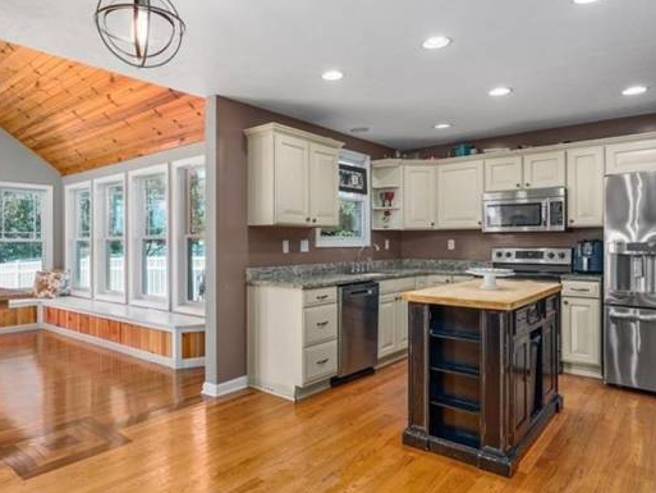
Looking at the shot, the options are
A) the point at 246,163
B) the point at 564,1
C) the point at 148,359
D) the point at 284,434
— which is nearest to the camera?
the point at 564,1

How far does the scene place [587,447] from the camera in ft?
10.2

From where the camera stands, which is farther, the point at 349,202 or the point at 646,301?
the point at 349,202

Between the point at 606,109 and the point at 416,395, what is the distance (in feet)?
11.2

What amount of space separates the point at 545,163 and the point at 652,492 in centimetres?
328

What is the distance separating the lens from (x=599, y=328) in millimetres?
4522

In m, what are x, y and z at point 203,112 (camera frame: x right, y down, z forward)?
(-1.27, -1.36, 4.60)

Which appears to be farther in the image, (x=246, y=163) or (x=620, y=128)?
(x=620, y=128)

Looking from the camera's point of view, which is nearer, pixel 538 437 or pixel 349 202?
pixel 538 437

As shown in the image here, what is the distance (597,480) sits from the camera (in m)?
2.67

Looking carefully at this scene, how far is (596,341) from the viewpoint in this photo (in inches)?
179

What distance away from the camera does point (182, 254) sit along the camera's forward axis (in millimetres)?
5486

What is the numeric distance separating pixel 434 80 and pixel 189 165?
295 centimetres

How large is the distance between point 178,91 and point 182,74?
0.77m

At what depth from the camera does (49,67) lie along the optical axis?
453 cm

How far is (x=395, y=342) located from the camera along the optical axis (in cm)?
495

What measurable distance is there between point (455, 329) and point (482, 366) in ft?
0.85

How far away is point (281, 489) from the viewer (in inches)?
94.5

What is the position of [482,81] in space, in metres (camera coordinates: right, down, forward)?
(1.16, -1.27, 3.77)

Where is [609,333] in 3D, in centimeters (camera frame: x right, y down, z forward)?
(235, 74, 434)

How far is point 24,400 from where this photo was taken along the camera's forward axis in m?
3.52

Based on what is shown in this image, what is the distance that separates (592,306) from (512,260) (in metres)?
1.05

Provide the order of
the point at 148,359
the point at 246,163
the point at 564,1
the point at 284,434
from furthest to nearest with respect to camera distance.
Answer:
the point at 148,359
the point at 246,163
the point at 284,434
the point at 564,1
